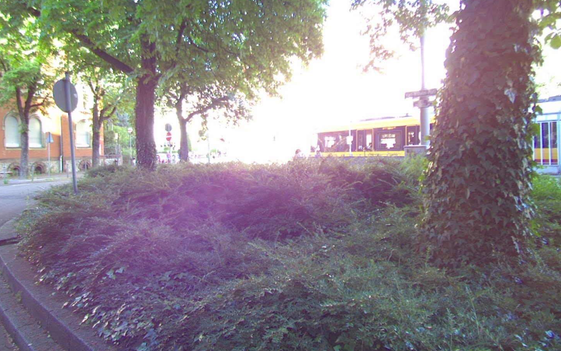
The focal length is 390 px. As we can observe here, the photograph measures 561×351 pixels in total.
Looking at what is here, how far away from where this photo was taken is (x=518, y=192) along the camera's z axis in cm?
323

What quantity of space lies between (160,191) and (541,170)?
413cm

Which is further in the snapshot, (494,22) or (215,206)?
(215,206)

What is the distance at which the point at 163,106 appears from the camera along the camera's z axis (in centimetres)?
2367

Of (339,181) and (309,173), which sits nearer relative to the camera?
(309,173)

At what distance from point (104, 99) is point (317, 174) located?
27.0m

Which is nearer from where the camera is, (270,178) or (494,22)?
(494,22)

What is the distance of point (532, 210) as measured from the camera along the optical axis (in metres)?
3.23

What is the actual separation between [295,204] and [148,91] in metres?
9.94

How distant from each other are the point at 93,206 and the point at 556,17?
5227mm

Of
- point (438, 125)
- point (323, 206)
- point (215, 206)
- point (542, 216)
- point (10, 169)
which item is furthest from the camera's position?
point (10, 169)

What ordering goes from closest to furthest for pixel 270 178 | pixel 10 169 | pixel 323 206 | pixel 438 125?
pixel 438 125
pixel 323 206
pixel 270 178
pixel 10 169

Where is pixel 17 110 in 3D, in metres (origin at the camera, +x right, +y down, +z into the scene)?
(-19.65, -4.71, 27.05)

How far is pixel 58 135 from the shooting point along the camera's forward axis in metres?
30.7

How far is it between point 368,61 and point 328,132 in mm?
22447

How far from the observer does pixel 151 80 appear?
517 inches

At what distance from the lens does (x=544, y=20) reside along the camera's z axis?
3184 mm

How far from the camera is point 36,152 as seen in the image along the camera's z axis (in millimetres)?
28750

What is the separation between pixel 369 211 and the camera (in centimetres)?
581

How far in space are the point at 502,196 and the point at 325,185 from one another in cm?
274

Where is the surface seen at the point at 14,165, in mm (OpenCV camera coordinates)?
(-19508, -655, 26710)

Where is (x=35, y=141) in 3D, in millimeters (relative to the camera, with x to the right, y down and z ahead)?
(-19346, -2557, 28847)

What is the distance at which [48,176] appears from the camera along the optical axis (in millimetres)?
29052
